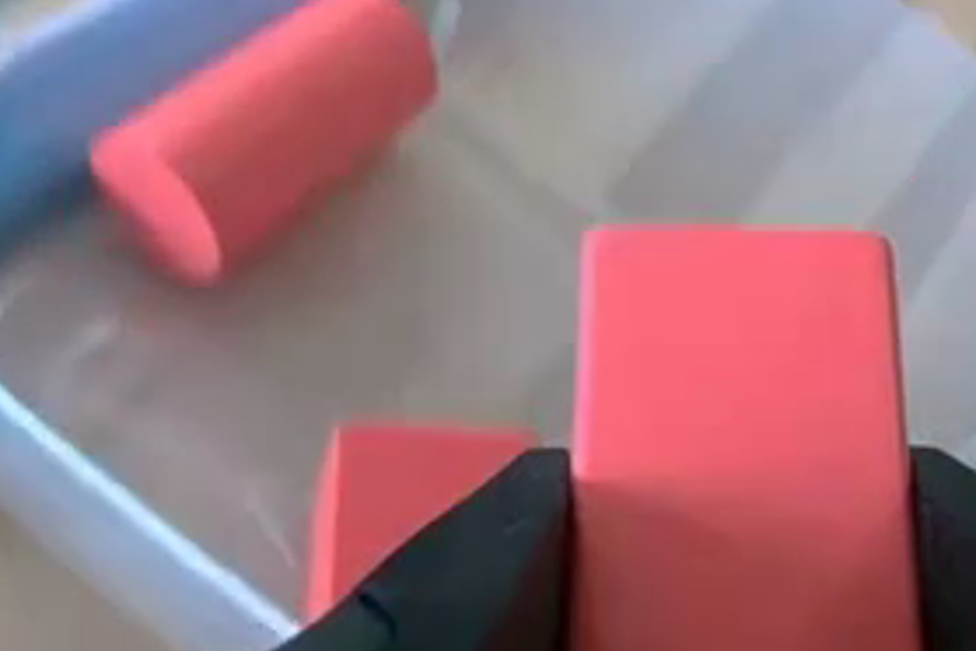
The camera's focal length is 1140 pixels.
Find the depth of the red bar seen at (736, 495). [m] ~0.096 meters
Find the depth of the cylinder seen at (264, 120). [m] ~0.197 meters
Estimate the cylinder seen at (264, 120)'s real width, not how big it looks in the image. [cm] ~3.1 centimeters
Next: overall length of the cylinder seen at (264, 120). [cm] ~6.6 centimeters
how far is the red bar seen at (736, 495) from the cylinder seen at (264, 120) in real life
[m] ~0.134 meters
